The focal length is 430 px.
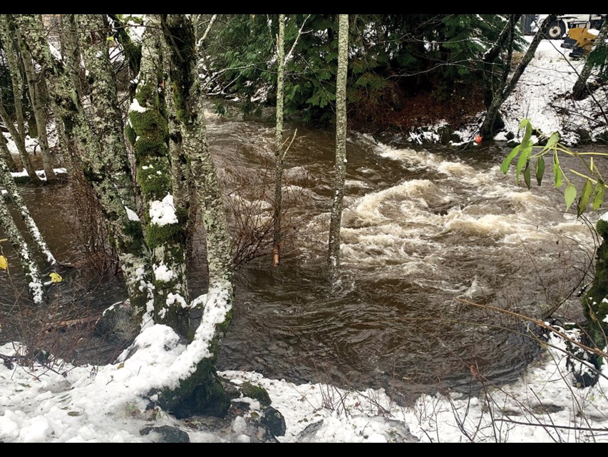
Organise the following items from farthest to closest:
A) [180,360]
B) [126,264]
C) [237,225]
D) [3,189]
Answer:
[3,189]
[237,225]
[126,264]
[180,360]

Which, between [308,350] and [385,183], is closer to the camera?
[308,350]

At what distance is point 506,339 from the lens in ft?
19.9

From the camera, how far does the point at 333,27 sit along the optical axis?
13.7 m

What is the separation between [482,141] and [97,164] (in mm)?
13186

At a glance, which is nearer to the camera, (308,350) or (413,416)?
(413,416)

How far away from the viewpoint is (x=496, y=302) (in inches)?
279

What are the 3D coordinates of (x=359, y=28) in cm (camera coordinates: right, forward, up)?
(185, 1401, 661)

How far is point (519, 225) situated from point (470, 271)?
2.61 m

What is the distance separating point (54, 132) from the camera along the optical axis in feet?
45.0

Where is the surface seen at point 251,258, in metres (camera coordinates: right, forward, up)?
(-1.05, 8.58, -0.61)

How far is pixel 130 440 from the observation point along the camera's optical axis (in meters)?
3.57

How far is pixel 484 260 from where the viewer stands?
842 cm

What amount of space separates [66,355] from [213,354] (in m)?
2.31

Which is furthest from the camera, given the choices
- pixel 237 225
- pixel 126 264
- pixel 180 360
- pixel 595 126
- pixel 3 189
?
pixel 595 126

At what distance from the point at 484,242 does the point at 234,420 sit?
22.4ft

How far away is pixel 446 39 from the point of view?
48.4 feet

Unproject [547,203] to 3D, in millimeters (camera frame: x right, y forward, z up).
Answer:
(6150, 10549, 623)

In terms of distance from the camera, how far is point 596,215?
392 inches

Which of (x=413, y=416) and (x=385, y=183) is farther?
(x=385, y=183)

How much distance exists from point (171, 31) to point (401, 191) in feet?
29.3

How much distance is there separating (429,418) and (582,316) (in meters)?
3.38

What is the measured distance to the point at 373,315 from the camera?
6961 millimetres
